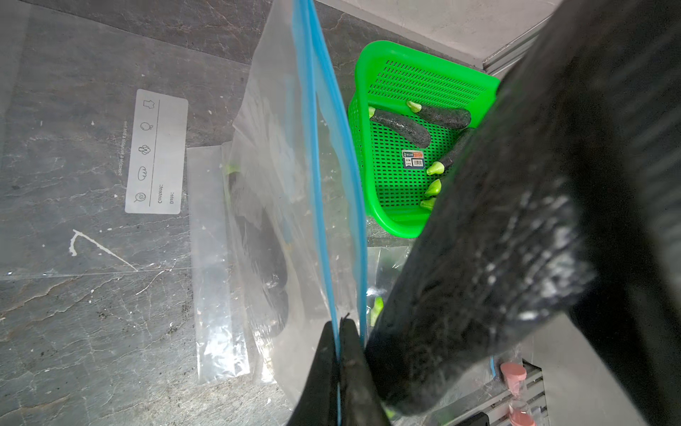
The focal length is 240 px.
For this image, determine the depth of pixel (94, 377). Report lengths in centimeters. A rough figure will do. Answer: 24 cm
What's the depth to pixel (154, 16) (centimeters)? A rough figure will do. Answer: 31 cm
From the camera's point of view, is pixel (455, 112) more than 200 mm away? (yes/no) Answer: Yes
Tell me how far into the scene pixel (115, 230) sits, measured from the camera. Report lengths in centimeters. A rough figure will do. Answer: 26 cm
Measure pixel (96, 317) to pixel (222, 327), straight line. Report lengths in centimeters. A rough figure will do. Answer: 12 cm
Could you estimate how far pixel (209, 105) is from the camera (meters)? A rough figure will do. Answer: 0.32 m
